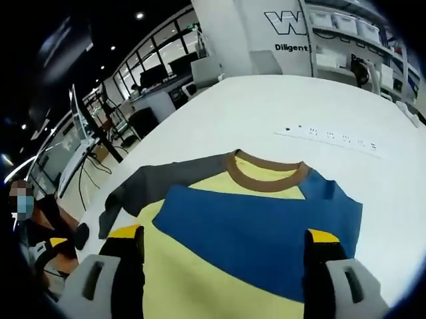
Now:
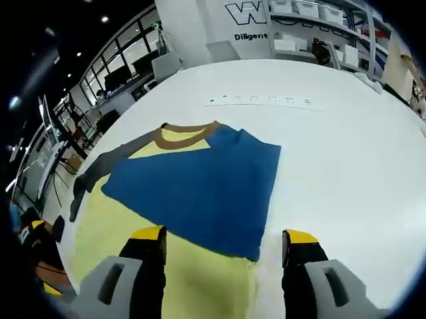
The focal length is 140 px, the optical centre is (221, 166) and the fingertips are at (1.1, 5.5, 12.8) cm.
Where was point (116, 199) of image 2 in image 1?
[172, 237]
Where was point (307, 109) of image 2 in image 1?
[374, 157]
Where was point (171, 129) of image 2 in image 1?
[249, 160]
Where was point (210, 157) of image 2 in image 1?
[306, 211]
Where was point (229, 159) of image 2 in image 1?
[324, 217]
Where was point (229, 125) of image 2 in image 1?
[316, 169]
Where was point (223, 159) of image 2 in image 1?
[319, 215]
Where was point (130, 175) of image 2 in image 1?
[193, 211]
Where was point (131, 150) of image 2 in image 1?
[193, 176]
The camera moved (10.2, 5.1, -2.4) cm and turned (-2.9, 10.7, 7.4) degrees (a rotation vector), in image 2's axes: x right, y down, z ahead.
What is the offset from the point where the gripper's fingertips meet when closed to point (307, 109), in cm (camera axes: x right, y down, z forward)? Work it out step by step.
Match in image 1: (374, 157)
Lens distortion: noticeable, but triangulation still works here
With the camera's turn undone = (374, 157) rotated by (2.9, -10.7, -7.4) degrees = (324, 137)
Parallax in y = 137 - 109 = 28 px
Pixels from centre = 137 - 166 = -29 px
Depth = (focal length × move down - pixels from centre × move ahead) / parallax = (140 × 5.1 - (-29) × (-2.4)) / 28 = (714 - 69.6) / 28 = 644.4 / 28 = 23.0 cm
Right of the camera ≈ 17.5 cm
Down from the camera ≈ -11.6 cm
Offset = (right, down, depth) - fingertips = (17.5, -11.6, 23.0) - (1.1, 5.5, 12.8) = (16.4, -17.1, 10.2) cm
Is that point where the fingertips would close? no
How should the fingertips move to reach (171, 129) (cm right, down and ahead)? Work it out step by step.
Match in image 1: (249, 160)
Lens distortion: too large to triangulate
Depth by eye ≈ 27.0 cm
Right of the camera ≈ -10.3 cm
Down from the camera ≈ -7.7 cm
Offset = (right, down, depth) - fingertips = (-10.3, -7.7, 27.0) - (1.1, 5.5, 12.8) = (-11.4, -13.2, 14.2) cm
Is that point where the fingertips would close? no
